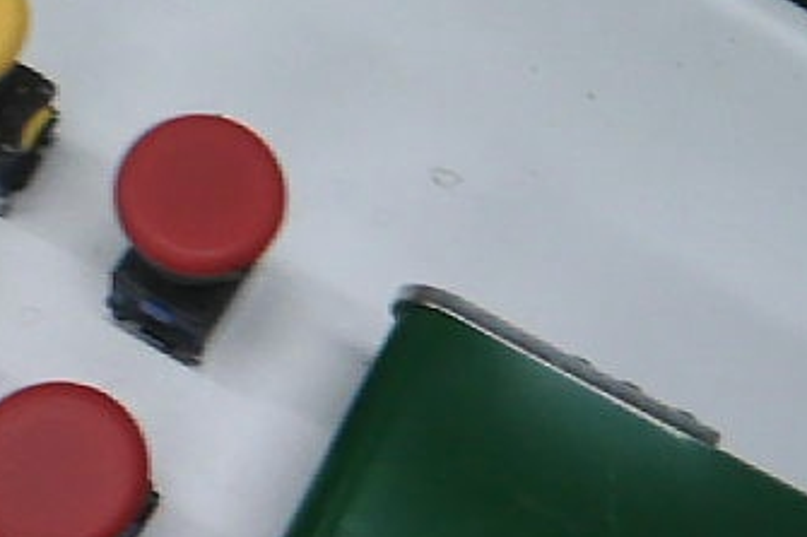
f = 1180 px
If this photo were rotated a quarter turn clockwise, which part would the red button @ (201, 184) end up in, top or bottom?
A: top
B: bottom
A

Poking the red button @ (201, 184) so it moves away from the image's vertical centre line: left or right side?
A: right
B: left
A

